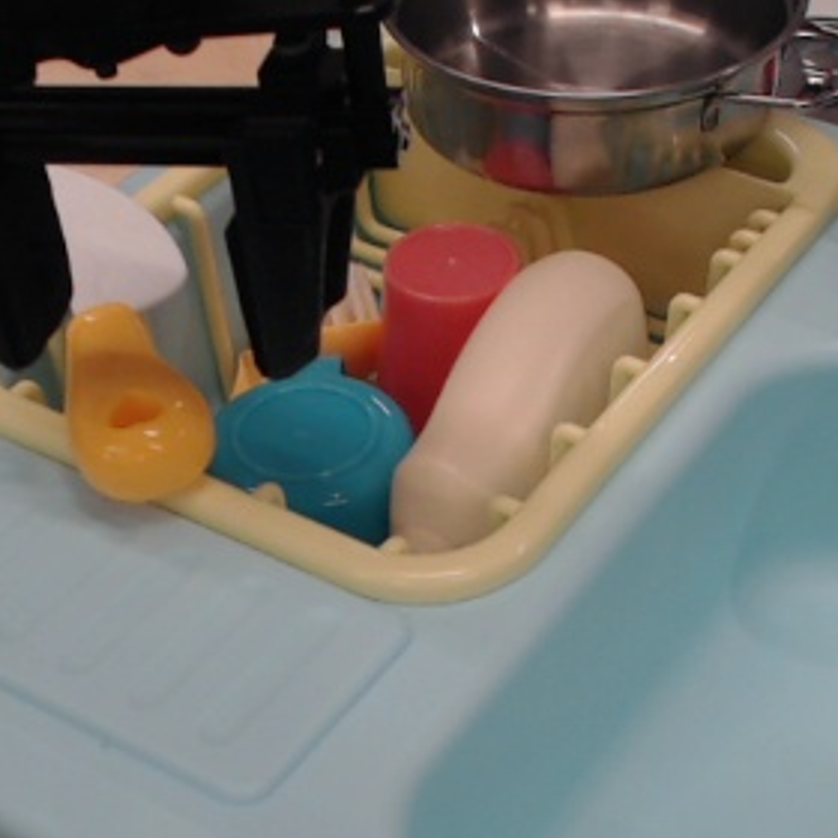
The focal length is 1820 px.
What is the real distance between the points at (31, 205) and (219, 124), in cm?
5.4
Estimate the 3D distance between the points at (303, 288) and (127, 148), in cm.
3.8
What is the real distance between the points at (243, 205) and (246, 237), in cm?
0.6
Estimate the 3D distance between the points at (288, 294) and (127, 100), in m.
0.04
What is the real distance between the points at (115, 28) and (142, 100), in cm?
2.1
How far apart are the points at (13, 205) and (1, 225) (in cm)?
0.6
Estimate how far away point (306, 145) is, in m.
0.29
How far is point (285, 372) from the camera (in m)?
0.32
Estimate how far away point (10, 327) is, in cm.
33.3
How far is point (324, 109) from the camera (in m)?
0.30
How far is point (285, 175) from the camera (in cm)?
29.3
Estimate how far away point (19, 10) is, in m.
0.29
